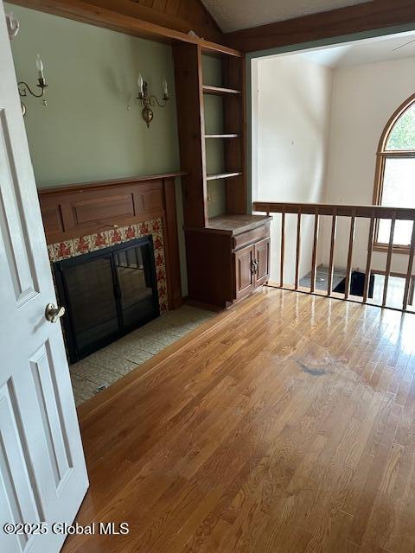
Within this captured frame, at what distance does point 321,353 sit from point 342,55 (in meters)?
5.12

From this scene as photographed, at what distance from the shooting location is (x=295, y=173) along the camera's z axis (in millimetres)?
5602

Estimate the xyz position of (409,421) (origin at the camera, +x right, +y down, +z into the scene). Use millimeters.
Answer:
(1098, 788, 2080)

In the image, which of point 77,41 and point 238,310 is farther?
point 238,310

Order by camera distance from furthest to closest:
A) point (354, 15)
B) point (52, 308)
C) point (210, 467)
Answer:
point (354, 15)
point (210, 467)
point (52, 308)

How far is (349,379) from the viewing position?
8.04ft

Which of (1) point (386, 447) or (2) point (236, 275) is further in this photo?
(2) point (236, 275)

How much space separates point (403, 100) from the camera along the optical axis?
593 centimetres

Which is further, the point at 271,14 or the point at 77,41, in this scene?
the point at 271,14

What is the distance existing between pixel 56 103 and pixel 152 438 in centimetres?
205

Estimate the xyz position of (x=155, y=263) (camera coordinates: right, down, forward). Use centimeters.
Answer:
(-45, -12, 330)

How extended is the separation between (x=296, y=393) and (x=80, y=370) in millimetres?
1458

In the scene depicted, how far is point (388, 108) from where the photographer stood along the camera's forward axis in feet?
19.9

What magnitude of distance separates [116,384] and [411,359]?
79.6 inches

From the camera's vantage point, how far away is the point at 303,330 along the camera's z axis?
3100 mm

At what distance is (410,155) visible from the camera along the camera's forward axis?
6.07 meters

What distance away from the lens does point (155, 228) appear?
10.6ft

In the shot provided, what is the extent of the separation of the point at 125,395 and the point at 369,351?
1738mm

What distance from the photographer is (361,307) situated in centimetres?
348

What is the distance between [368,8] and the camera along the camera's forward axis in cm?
291

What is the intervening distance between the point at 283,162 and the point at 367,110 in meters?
2.23

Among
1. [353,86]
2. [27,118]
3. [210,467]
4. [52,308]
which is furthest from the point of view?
[353,86]

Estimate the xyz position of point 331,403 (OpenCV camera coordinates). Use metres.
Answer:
(0.73, 0.74, 2.24)
